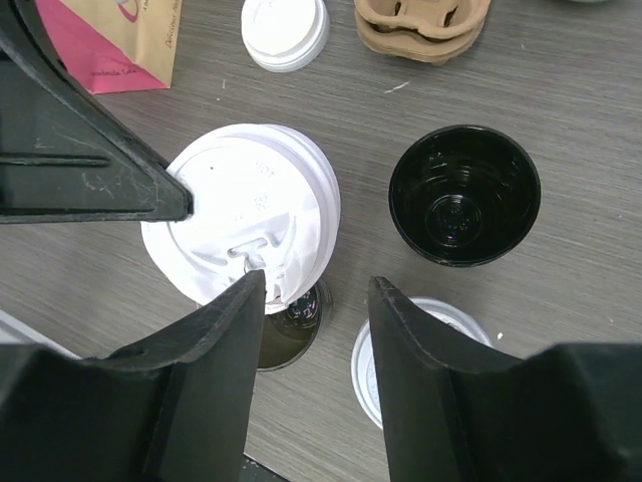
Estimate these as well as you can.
Planning a pinch grasp on the black cup at pixel (464, 195): how wide is it? Roughly is fine. Answer: 9 centimeters.
Which of the two, the black cup at pixel (464, 195) or the white lid at pixel (284, 32), is further from the camera? Answer: The white lid.
